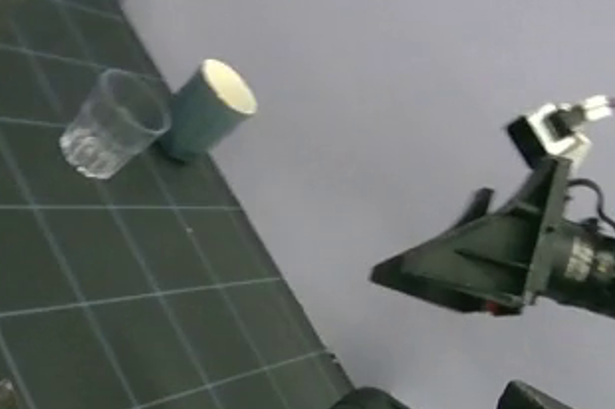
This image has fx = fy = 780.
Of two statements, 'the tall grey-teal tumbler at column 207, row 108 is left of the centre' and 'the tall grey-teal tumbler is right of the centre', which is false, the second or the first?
the second
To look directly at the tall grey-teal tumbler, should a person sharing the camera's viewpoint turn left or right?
left
